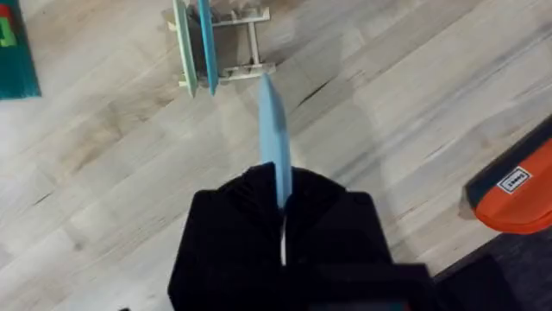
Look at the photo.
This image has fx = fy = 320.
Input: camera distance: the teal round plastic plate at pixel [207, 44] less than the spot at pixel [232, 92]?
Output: yep
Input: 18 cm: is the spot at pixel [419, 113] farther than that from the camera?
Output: yep
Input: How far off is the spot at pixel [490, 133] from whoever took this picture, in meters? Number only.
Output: 0.454
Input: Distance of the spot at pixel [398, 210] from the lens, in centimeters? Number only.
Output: 47.2
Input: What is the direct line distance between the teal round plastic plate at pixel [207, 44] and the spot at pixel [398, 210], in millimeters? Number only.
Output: 355
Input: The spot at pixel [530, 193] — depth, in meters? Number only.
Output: 0.405
